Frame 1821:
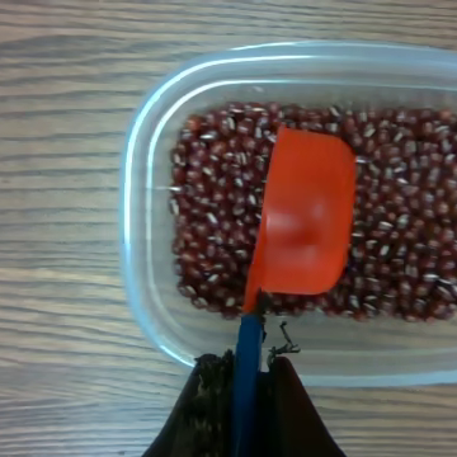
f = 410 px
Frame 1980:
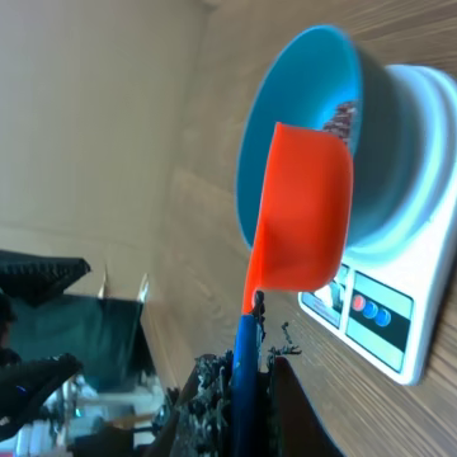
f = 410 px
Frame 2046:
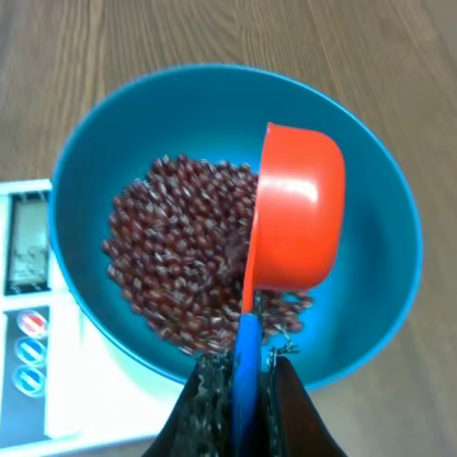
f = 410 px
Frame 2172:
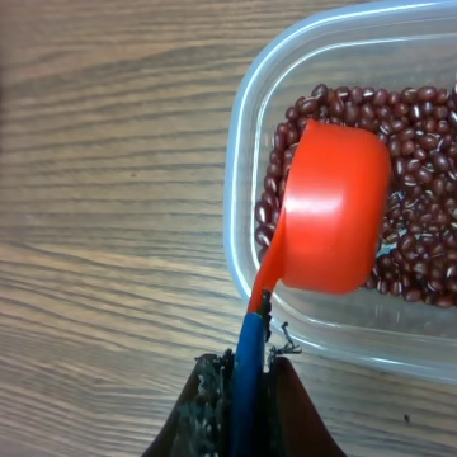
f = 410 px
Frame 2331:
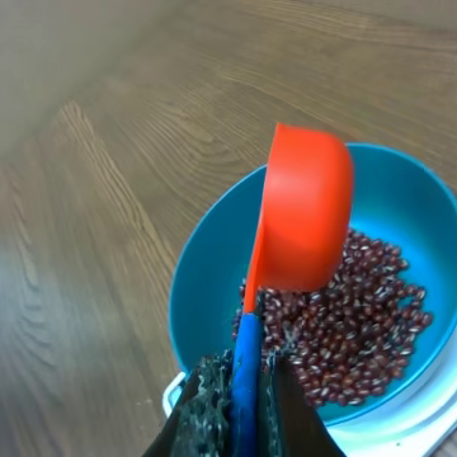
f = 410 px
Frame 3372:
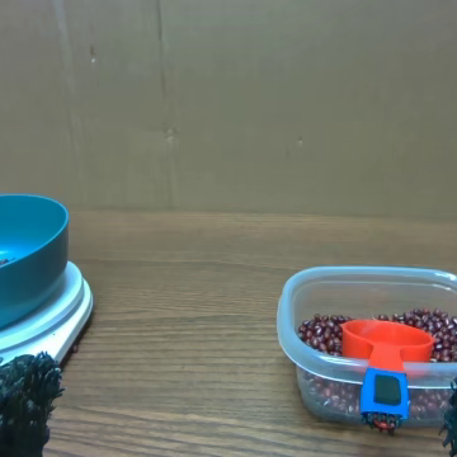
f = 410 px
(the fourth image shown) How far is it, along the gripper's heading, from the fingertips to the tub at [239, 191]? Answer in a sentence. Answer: Only counting the approach direction, the tub at [239, 191] is forward of the fingertip plane by 0.061 metres.
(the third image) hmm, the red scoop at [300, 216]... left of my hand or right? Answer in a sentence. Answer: To reach the red scoop at [300, 216], the hand has to go right.
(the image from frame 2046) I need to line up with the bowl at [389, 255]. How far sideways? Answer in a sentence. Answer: The lateral offset of the bowl at [389, 255] from the gripper fingertips is 0.065 metres right.
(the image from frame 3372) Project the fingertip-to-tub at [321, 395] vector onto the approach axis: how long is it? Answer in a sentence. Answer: The gripper's remaining advance to be level with the tub at [321, 395] is 0.133 metres.
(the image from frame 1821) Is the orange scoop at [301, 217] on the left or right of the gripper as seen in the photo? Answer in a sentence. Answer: The side of the gripper that the orange scoop at [301, 217] is on is the right.
